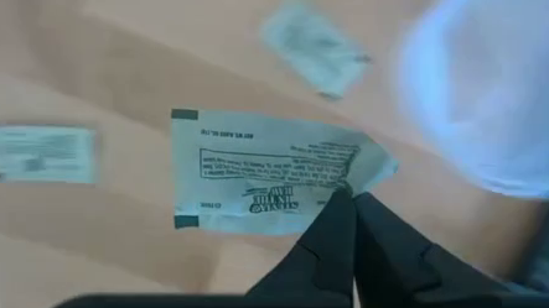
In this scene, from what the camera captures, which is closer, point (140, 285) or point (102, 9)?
point (102, 9)

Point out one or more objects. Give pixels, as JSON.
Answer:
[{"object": "clear plastic cup", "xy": [539, 63]}]

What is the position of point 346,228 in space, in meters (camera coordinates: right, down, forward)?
(0.014, 0.015, 0.079)

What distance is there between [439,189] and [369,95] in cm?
7.8

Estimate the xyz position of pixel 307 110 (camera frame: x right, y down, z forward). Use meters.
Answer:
(0.021, -0.027, 0.246)

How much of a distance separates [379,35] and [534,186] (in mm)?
145

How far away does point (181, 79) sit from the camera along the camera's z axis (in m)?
0.242

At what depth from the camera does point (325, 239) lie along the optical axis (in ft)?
0.242

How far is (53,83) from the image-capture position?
24.1 cm

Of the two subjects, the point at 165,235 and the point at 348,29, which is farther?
the point at 165,235

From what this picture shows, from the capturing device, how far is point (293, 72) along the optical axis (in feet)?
0.793

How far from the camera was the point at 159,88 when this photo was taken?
0.795 feet

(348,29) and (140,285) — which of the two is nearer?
(348,29)

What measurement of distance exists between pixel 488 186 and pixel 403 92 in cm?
8.6

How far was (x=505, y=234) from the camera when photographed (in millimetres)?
262

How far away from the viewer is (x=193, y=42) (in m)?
0.238

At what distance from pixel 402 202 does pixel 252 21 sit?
0.147 m

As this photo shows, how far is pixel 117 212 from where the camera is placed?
255 mm
